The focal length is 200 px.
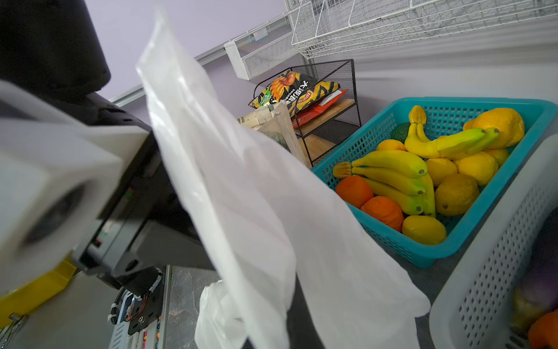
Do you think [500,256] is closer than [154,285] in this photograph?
Yes

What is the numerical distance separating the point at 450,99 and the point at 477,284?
1.201 ft

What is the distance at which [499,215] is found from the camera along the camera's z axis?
223 mm

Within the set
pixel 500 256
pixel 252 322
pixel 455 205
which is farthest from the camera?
pixel 455 205

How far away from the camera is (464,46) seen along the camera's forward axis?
0.368 m

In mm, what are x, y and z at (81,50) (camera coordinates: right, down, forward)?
(-110, -60, 107)

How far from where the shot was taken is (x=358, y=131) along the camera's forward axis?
470mm

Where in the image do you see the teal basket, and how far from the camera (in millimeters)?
[483,101], 372 millimeters

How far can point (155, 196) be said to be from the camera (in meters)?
0.107

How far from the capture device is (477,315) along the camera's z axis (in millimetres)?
204

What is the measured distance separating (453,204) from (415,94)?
29.7cm

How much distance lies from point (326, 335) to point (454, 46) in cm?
51.9

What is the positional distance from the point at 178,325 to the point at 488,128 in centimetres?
65.2

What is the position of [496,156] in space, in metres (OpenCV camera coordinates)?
(0.374, -0.018, 0.341)

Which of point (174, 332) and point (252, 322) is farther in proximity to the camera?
point (174, 332)

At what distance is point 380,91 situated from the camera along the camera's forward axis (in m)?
0.575

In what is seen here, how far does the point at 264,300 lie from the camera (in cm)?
6.5

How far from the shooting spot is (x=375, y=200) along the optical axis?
1.179ft
